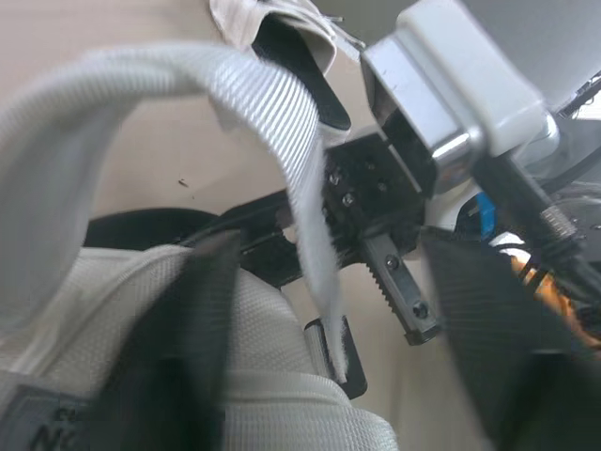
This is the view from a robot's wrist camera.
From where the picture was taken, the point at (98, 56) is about 0.069 m away.
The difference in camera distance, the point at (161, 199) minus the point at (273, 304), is 0.078 m.
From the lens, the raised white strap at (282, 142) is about 0.075 m away.
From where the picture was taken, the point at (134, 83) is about 0.065 m away.
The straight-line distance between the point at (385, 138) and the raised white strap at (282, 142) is 0.077 m.
